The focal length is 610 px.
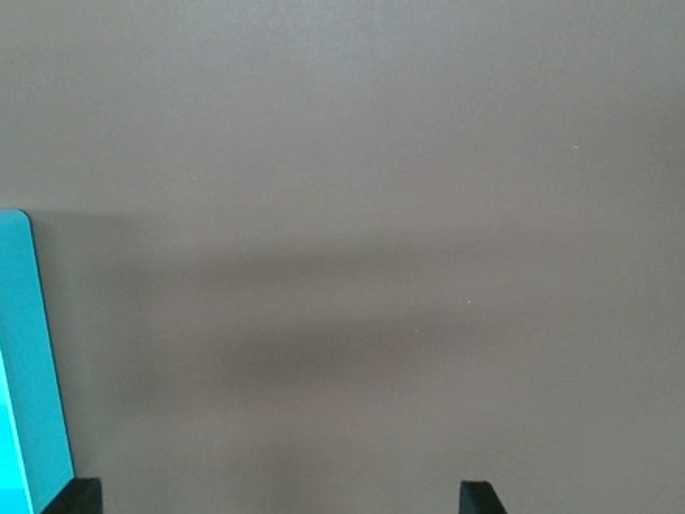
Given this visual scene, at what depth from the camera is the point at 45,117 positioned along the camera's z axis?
20.84 inches

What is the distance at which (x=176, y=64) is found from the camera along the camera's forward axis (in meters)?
0.521

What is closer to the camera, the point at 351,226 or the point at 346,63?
the point at 346,63

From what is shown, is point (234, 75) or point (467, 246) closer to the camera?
point (234, 75)

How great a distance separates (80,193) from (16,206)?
0.206ft

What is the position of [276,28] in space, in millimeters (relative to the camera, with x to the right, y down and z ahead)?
(-57, -195, 515)

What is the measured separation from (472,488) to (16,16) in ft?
1.789

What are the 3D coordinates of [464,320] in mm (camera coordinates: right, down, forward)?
(117, 61, 585)

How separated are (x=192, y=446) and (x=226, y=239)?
0.735ft

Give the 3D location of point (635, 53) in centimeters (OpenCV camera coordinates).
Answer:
(25.2, -17.5, 52.7)

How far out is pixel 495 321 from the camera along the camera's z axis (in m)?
0.586

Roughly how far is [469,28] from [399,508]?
1.571 feet

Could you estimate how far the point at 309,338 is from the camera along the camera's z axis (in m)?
0.587

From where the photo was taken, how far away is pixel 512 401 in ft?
1.995

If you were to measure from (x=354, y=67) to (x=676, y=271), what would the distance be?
0.357 metres

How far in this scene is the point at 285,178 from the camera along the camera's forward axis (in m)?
0.548

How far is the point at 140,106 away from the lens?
52.9 centimetres

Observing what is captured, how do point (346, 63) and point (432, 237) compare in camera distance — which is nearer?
point (346, 63)

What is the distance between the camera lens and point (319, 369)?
59.6 cm

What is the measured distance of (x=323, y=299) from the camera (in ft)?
1.893

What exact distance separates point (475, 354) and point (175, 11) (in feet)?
1.369
